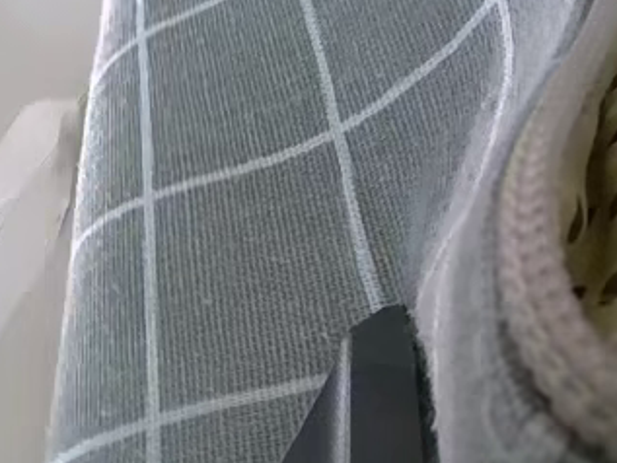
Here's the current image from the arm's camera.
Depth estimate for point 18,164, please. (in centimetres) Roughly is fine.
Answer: Point 18,164 appears at a camera distance of 22 centimetres.
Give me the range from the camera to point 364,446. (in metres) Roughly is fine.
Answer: Looking through the camera, point 364,446 is about 0.07 metres away.
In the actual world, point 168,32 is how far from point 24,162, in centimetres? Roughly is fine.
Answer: Point 24,162 lies at a distance from point 168,32 of about 8 centimetres.
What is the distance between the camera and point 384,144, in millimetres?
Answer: From the lens, point 384,144 is about 115 millimetres away.
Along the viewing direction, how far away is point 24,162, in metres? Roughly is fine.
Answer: The distance from the camera to point 24,162 is 0.22 metres.
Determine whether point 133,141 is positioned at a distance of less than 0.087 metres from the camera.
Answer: nope
